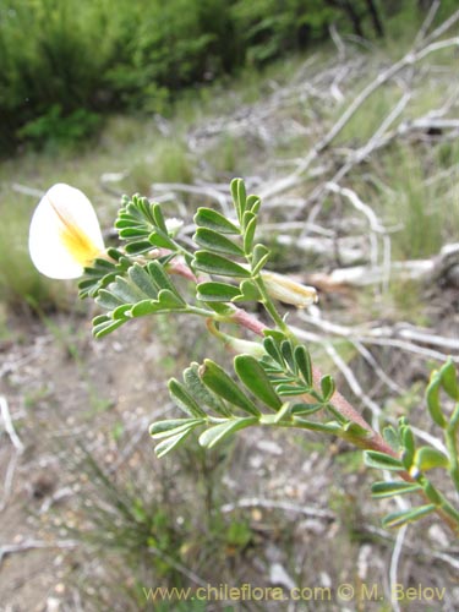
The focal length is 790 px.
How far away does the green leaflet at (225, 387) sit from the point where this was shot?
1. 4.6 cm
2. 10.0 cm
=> 2
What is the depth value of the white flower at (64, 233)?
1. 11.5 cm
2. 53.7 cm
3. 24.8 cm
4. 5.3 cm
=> 1
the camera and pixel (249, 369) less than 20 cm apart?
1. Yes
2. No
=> 1
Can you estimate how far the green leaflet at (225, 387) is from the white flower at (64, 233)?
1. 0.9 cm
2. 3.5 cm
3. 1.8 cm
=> 2
